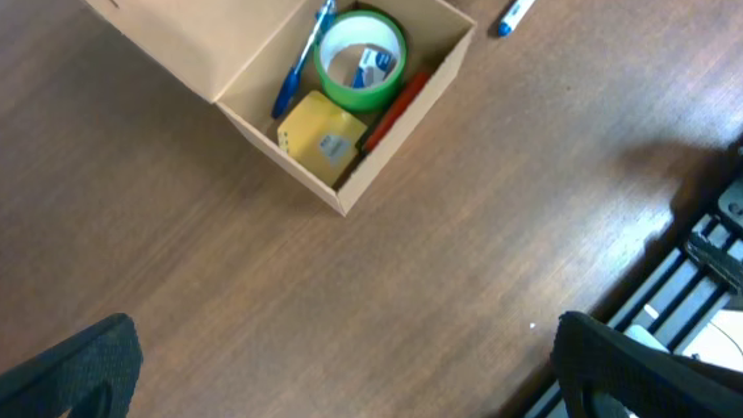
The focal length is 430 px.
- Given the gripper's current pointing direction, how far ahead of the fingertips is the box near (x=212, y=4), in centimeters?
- ~33.5 cm
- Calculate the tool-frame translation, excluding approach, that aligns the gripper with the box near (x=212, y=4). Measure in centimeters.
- 12.3 cm to the left, 4.9 cm up
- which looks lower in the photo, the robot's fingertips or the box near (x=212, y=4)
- the robot's fingertips
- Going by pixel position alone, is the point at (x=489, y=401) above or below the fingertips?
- below
